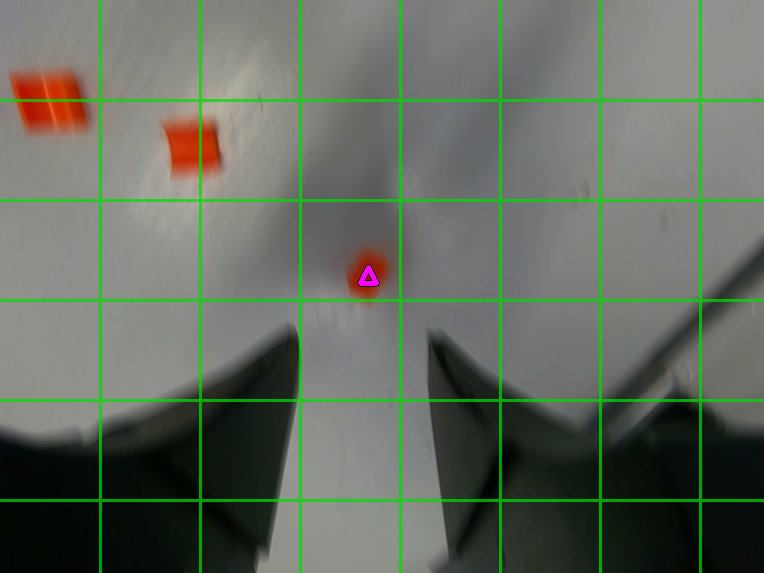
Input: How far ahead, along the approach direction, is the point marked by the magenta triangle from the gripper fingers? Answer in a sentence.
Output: The axial distance from the jaws to the point marked by the magenta triangle is 1.6 inches.
